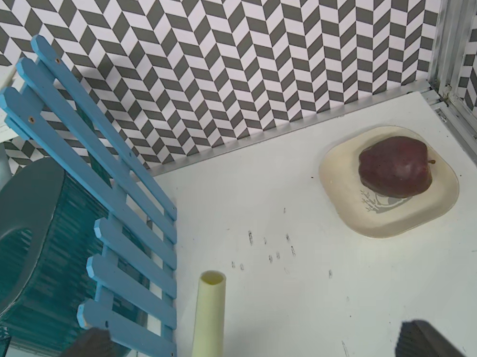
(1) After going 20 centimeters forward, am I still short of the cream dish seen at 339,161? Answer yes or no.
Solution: Yes.
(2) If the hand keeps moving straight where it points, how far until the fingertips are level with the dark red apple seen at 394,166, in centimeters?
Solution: About 26.7 centimeters.
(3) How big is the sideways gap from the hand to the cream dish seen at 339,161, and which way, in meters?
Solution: Right 0.168 meters.
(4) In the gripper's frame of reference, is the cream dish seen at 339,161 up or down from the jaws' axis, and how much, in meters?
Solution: Down 0.136 meters.
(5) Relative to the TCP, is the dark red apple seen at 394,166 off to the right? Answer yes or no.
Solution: Yes.
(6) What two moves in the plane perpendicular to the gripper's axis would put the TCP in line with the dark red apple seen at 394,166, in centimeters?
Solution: Right 20.0 centimeters, down 9.8 centimeters.
